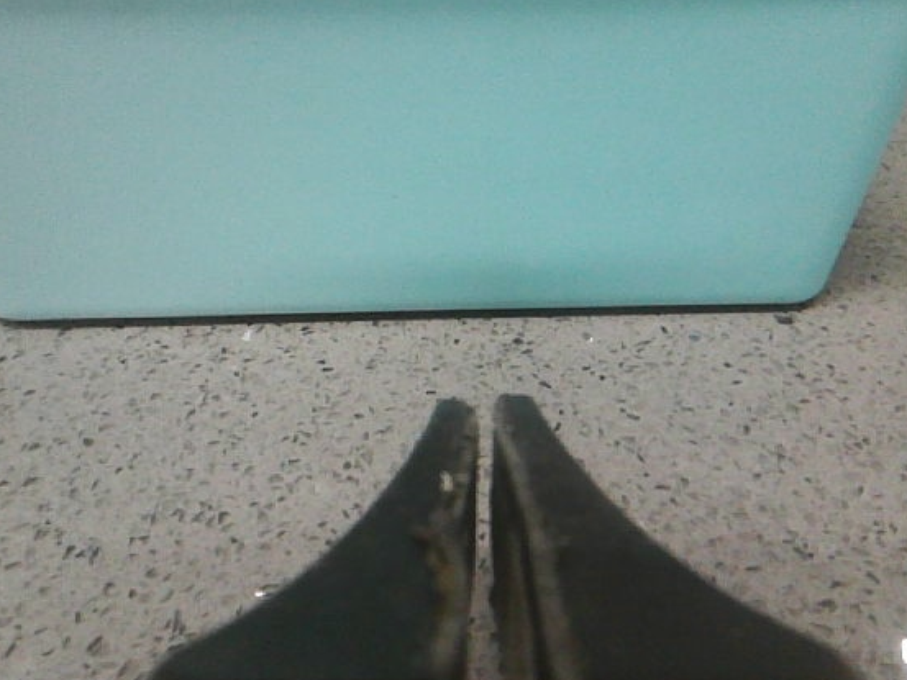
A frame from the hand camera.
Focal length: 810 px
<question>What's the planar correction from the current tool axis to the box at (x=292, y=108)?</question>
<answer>3.9 cm left / 4.3 cm up</answer>
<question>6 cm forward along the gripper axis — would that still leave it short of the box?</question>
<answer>yes</answer>
